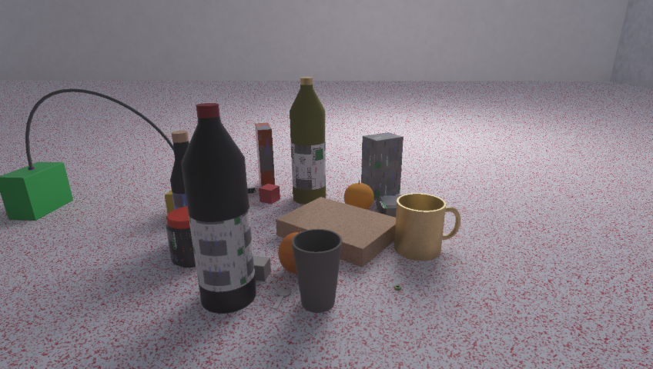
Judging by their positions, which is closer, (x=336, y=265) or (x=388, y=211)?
(x=336, y=265)

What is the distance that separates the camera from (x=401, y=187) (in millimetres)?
1104

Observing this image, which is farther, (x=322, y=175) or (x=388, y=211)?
(x=322, y=175)

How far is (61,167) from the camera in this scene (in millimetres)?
986

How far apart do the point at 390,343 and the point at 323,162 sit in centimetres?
52.9

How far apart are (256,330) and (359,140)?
1176 mm

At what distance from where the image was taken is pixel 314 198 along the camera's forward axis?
0.99 m

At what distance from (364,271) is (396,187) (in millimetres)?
393

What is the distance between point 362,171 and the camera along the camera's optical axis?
1044 millimetres

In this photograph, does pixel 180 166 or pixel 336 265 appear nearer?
pixel 336 265

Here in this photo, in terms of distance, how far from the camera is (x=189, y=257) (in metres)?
0.70

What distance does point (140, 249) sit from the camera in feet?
2.56

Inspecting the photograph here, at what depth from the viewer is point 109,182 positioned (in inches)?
45.72

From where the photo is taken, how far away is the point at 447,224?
0.88 m

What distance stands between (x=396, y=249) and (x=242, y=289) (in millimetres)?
317

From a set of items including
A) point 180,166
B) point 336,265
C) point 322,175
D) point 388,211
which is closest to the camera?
point 336,265

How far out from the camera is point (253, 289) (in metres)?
0.62

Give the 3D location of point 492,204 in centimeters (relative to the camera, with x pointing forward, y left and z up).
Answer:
(97.9, -42.0, -5.2)

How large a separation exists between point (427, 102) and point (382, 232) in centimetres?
207.5

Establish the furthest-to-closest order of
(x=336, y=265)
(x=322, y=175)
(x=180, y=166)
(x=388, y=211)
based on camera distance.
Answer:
(x=322, y=175), (x=388, y=211), (x=180, y=166), (x=336, y=265)

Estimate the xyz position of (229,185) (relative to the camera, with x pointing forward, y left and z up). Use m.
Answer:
(0.532, 0.133, -0.002)

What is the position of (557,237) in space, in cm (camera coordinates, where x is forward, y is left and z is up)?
(81.2, -48.5, -11.2)
